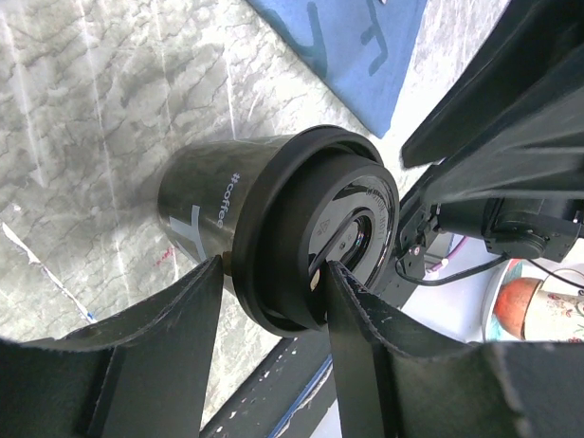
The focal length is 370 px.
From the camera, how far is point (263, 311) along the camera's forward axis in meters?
0.14

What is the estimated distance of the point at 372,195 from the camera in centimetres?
15.0

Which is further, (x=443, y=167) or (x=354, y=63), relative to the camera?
(x=354, y=63)

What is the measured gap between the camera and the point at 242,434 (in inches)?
11.39

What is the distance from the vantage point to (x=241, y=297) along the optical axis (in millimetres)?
132

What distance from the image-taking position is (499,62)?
16.0cm

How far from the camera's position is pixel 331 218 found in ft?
0.44

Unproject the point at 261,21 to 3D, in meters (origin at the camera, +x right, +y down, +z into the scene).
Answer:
(-0.019, -0.120, 0.226)

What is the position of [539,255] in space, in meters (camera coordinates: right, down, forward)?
(0.244, 0.036, 0.365)

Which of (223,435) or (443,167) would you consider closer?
(443,167)

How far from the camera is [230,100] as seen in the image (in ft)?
0.73

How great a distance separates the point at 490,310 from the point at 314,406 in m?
0.51

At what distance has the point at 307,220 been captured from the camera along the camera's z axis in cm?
12.2

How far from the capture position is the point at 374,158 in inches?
6.26

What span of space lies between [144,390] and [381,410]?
0.144 ft

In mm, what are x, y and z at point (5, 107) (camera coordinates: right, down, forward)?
(-115, -45, 146)

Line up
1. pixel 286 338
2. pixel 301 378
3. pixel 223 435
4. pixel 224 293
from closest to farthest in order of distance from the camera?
1. pixel 224 293
2. pixel 223 435
3. pixel 286 338
4. pixel 301 378

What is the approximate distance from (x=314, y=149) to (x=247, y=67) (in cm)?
12.1

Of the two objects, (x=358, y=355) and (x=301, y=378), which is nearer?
(x=358, y=355)

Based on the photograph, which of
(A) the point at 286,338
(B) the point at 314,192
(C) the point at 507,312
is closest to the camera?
(B) the point at 314,192

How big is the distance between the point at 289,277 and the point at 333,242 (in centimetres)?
2.4

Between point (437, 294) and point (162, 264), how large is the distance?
1.455 feet

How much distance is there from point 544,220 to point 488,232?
0.06 meters
